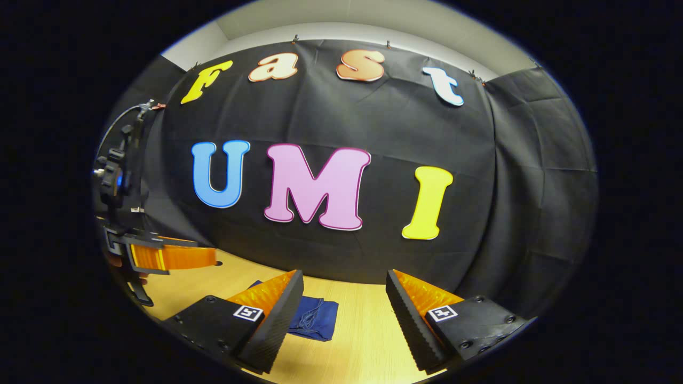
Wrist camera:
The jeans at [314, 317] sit 41 cm from the camera.
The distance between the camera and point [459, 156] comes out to 56 cm.
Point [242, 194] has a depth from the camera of 62 cm.
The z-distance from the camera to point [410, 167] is 58 cm.
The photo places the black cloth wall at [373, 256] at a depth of 63 cm.
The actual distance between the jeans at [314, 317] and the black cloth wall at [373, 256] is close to 36 cm.
